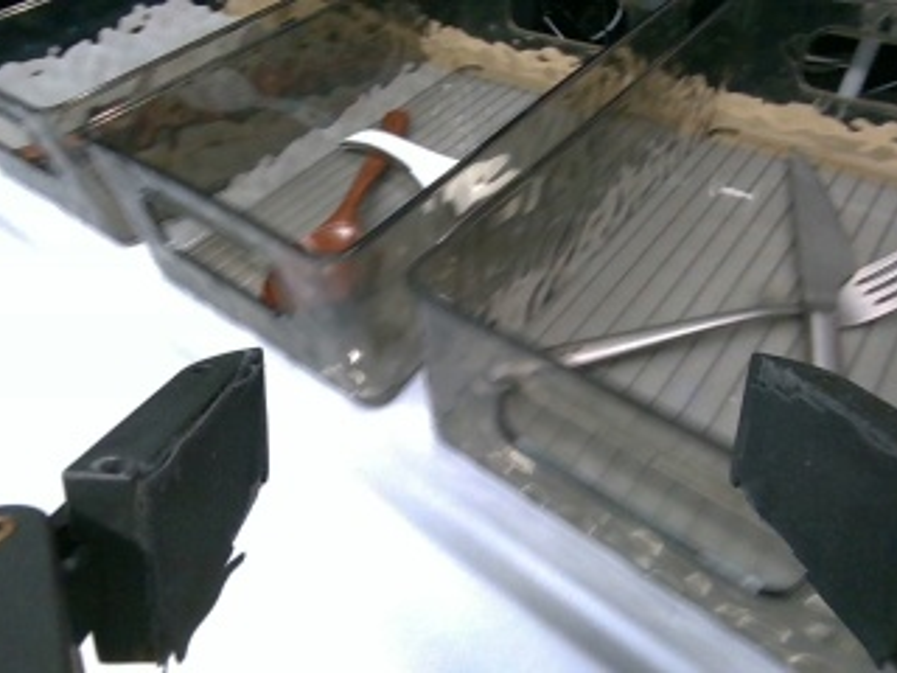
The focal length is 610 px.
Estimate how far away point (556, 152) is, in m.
0.205
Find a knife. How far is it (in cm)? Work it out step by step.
Location: (825, 262)
Opposite edges: (797, 265), (853, 259)
Span in the image = sqrt((853 - 797)^2 + (265 - 259)^2) = 56 px
Actual span: about 2.5 cm
Depth = focal length * actual span / span in the image = 610 * 2.5 / 56 = 27.2 cm
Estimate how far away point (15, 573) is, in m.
0.053
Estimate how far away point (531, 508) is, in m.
0.200
